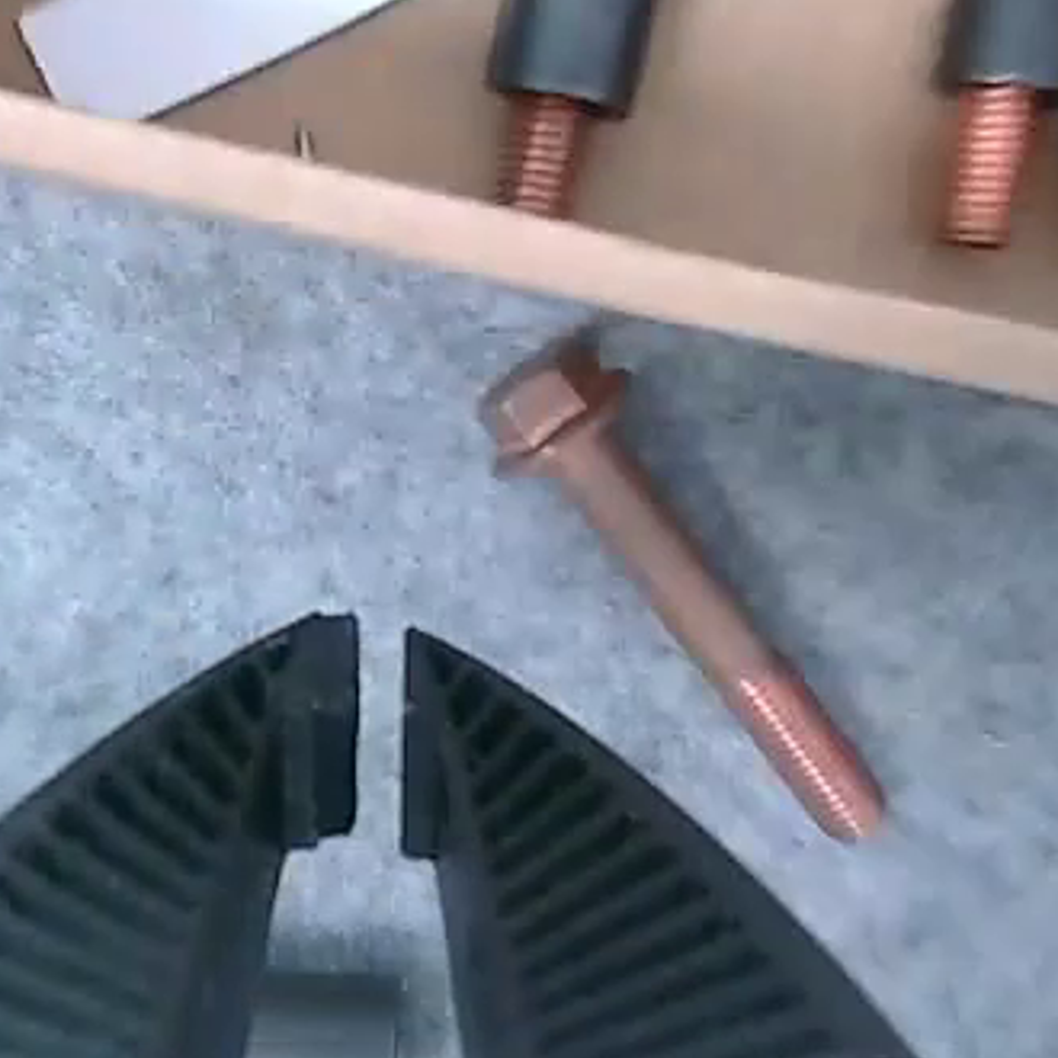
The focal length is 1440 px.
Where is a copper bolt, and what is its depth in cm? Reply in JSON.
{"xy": [549, 411], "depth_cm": 17.1}
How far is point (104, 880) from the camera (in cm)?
9.7
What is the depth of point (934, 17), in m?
0.178
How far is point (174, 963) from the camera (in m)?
0.091
